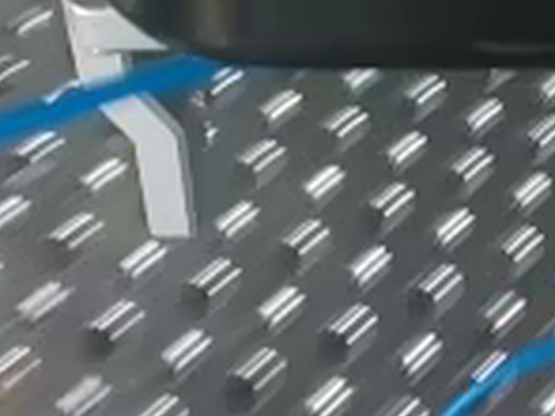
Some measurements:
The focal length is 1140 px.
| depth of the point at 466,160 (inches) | 9.5 |
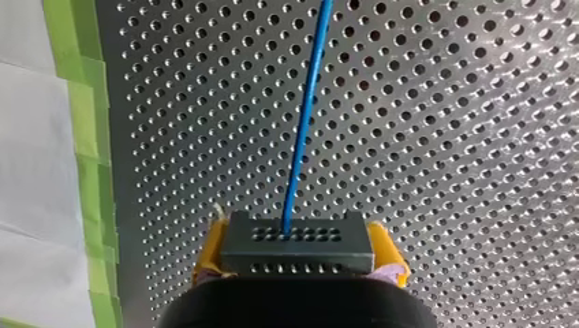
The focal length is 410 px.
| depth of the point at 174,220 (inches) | 18.2 |
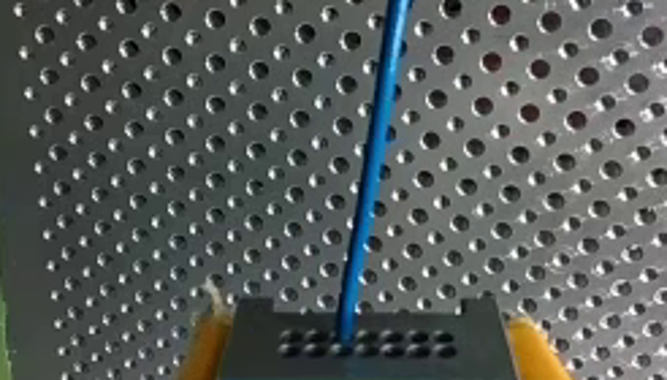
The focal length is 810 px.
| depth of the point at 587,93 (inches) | 13.5 |
